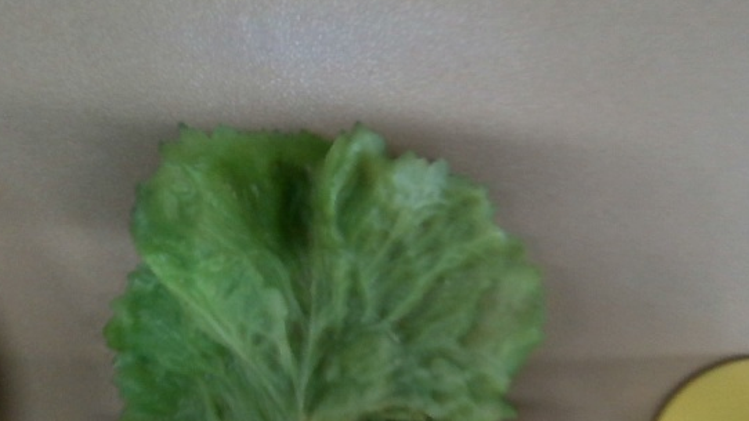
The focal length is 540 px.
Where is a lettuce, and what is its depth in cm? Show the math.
Location: (328, 318)
Opposite edges: (115, 367), (518, 367)
Size in pixels = 518 - 115 = 403 px
Actual size ≈ 11.7 cm
Depth = focal length · actual size / size in pixels = 540 · 11.7 / 403 = 15.7 cm
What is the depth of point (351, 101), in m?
0.141
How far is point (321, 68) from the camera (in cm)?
13.8
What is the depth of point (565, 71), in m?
0.142
